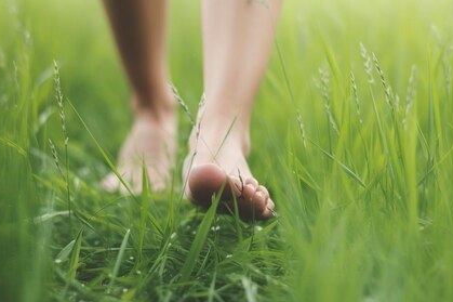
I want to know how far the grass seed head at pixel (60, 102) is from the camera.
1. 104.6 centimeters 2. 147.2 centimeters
1

